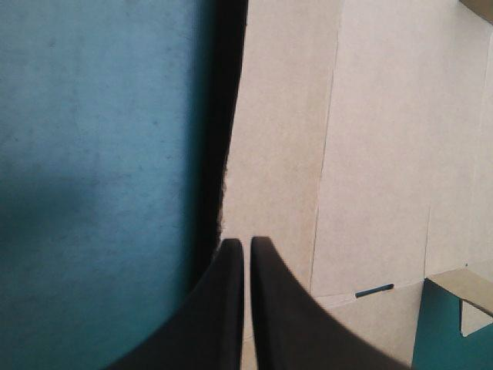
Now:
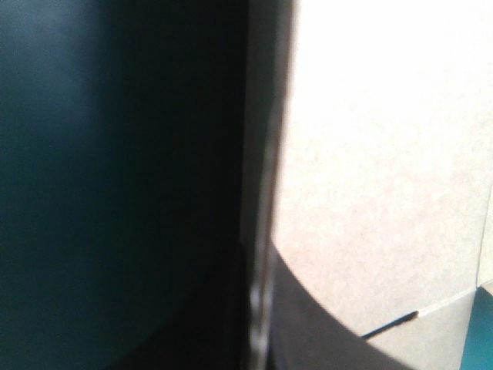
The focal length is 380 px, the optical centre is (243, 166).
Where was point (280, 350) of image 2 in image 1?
on the gripper
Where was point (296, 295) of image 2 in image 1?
on the gripper
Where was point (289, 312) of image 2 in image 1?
on the gripper
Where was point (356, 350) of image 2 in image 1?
on the gripper
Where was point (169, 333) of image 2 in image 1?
on the gripper
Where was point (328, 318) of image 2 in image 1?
on the gripper
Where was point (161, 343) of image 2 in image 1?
on the gripper
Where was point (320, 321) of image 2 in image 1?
on the gripper
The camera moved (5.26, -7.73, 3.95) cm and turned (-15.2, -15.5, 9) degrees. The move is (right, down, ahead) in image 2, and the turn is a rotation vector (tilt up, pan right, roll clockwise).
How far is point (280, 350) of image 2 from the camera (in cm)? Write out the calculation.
In image 1: it moves with the camera, so can't triangulate
Estimated depth ≈ 6.3 cm
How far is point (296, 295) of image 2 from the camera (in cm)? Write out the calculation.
In image 1: it moves with the camera, so can't triangulate
Estimated depth ≈ 8.3 cm
